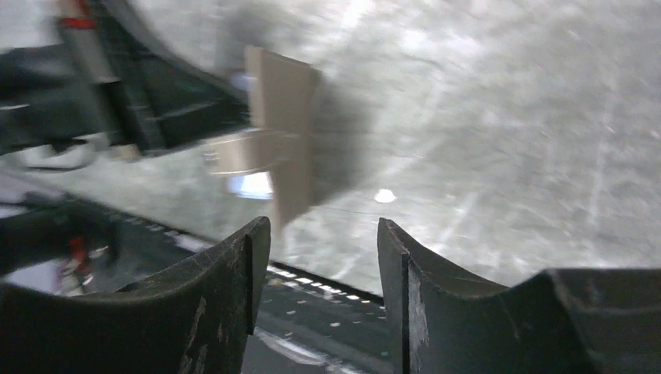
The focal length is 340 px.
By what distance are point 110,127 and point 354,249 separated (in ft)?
0.572

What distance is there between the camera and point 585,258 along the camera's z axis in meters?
0.185

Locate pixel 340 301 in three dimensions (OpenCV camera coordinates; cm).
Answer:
(0.3, 8.9, 25.9)

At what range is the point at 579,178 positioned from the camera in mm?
181

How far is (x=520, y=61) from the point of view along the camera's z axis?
0.187 m

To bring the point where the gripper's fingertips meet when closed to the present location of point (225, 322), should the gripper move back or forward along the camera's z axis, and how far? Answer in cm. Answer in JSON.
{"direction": "back", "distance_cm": 6.1}

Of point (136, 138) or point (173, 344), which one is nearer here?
point (173, 344)

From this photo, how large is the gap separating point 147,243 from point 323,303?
0.213 meters

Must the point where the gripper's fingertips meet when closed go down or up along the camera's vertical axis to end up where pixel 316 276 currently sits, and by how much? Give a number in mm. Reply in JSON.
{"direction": "down", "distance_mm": 54}

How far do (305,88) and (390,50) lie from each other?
63 millimetres

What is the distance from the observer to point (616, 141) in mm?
173

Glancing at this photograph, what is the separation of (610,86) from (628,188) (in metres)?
0.053

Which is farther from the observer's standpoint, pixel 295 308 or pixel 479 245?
pixel 295 308

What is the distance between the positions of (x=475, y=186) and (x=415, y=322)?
5.79 inches

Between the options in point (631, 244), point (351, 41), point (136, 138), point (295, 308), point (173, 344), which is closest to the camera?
point (173, 344)

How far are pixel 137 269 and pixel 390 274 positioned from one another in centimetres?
35.6

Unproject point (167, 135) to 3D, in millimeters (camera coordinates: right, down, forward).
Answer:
(-111, -33, 221)

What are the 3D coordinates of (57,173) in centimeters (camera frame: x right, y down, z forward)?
(-35.6, -1.5, 42.6)

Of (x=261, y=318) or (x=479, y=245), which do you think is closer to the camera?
(x=479, y=245)

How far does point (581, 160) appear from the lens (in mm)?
180

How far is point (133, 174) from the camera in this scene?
1.166 feet

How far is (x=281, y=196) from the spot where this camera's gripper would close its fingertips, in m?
0.074

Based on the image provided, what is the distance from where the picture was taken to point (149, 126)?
21.0 cm

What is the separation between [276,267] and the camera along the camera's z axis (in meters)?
0.284

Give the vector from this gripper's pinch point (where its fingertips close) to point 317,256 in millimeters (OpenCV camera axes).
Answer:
(-9, 37, 115)

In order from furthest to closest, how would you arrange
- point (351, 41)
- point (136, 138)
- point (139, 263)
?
point (139, 263)
point (351, 41)
point (136, 138)

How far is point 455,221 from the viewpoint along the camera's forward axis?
214mm
